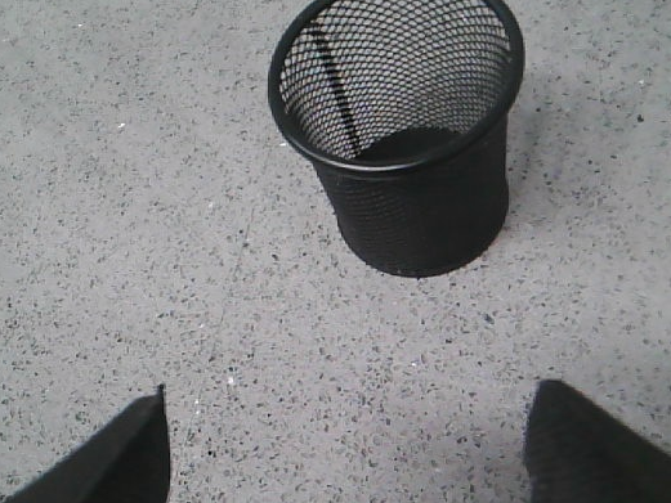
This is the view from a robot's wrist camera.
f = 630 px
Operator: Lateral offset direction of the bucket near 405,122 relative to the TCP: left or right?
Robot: right
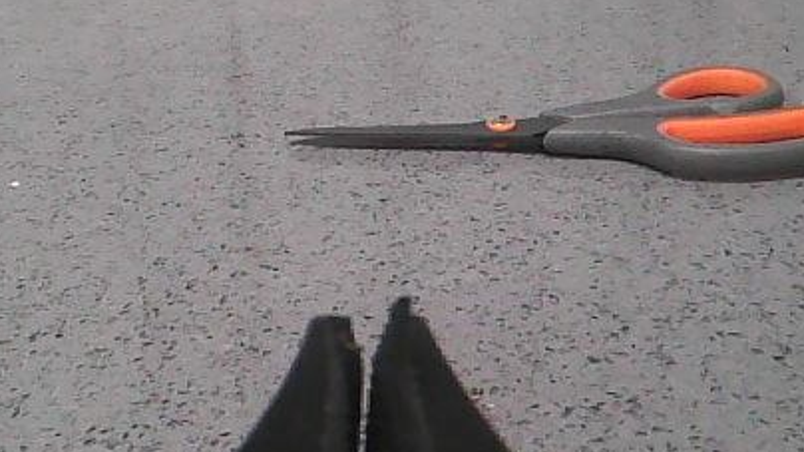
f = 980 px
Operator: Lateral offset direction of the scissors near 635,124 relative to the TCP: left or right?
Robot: right
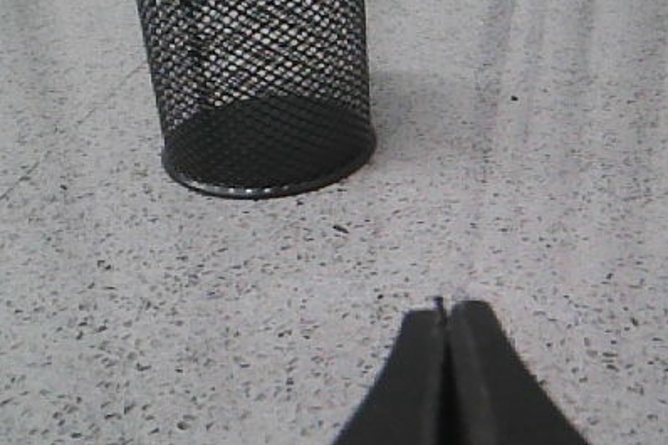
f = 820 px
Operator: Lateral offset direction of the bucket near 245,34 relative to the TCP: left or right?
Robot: left
